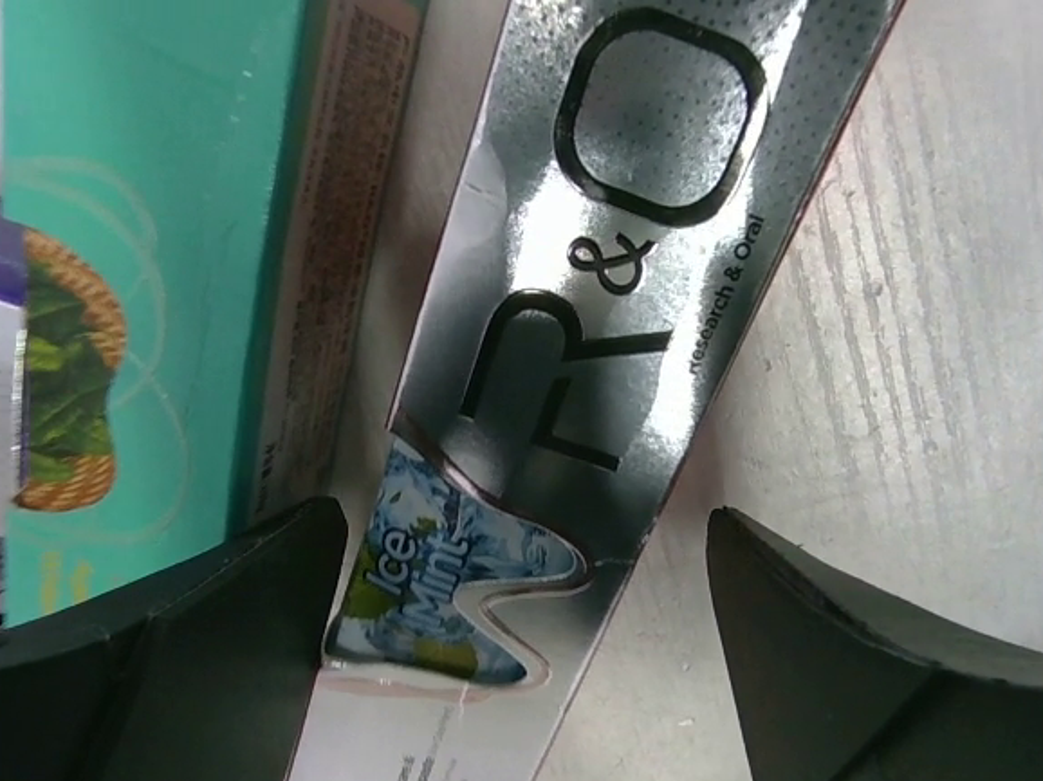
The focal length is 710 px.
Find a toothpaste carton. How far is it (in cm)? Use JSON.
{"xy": [652, 143], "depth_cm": 9.1}
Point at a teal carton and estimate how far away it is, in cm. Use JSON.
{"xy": [199, 143], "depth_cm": 9.2}
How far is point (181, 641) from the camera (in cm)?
8.2
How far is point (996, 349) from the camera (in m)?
0.137
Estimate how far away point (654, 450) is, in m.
0.108
